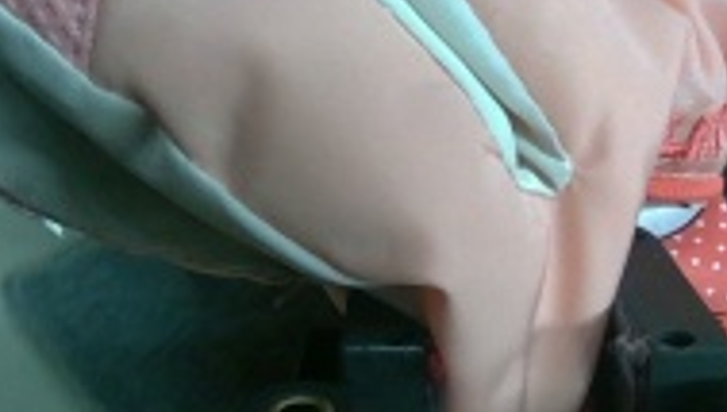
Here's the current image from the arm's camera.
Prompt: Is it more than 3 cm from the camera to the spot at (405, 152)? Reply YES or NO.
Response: YES.

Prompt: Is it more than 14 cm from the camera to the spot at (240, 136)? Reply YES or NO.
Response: NO.

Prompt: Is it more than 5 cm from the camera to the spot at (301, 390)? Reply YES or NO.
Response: YES.

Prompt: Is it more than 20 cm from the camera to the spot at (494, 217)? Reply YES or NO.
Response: NO.

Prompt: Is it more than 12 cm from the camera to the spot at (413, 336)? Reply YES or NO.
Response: NO.

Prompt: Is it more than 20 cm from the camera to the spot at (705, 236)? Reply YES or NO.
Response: NO.

